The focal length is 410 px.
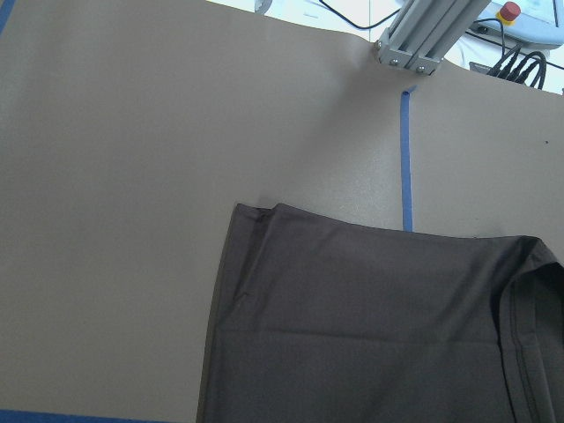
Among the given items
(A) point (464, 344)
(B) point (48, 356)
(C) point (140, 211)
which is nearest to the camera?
(B) point (48, 356)

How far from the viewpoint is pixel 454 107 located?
1.524ft

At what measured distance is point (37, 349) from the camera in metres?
0.286

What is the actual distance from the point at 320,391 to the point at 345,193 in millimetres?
176

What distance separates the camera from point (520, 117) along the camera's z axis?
485 mm

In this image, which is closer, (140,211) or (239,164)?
(140,211)

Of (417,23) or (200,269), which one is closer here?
(200,269)

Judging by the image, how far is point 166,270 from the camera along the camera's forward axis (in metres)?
0.327

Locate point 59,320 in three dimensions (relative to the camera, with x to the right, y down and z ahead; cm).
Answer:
(-16.1, 7.7, 29.6)

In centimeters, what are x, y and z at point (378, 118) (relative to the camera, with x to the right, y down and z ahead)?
(10.1, -10.1, 43.3)

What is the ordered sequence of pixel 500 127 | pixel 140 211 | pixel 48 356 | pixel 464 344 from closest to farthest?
pixel 48 356 → pixel 140 211 → pixel 464 344 → pixel 500 127

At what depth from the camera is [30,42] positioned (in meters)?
0.368

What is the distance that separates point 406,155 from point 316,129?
0.098m

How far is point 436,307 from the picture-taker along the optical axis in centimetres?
37.0

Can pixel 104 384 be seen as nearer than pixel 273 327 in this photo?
Yes

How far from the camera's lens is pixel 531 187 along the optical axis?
17.72 inches

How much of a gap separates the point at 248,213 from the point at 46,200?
0.161 meters

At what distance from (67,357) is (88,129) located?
186 millimetres

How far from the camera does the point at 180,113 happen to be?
1.245 ft

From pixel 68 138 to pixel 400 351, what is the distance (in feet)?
1.093

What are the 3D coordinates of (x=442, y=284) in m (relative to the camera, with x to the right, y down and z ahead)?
(0.149, 0.065, 0.380)

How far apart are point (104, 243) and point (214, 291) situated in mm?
94

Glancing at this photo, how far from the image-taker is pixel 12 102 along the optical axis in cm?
34.5
